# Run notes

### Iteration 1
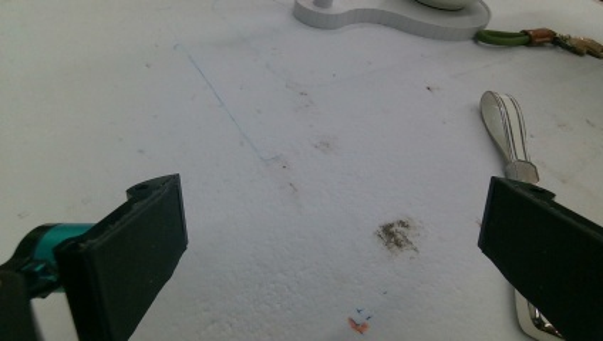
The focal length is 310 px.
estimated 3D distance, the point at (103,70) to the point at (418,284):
26 cm
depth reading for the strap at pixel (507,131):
22 cm
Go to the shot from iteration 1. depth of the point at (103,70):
23 cm
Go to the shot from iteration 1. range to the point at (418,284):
16 cm

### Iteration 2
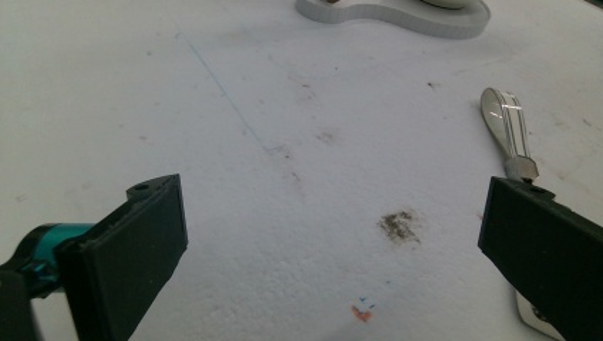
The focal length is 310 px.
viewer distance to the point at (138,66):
23 cm
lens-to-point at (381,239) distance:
17 cm

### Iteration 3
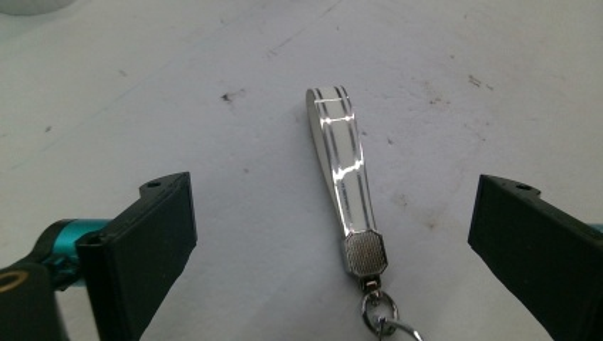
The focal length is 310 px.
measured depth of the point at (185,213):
9 cm
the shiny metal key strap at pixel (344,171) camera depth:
14 cm
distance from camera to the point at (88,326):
10 cm
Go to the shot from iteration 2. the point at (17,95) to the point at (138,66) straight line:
7 cm
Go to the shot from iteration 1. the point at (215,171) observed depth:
18 cm
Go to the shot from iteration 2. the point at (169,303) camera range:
13 cm
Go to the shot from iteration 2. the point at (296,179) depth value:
18 cm
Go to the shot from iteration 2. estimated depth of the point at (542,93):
30 cm
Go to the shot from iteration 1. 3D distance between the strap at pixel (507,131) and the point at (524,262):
18 cm
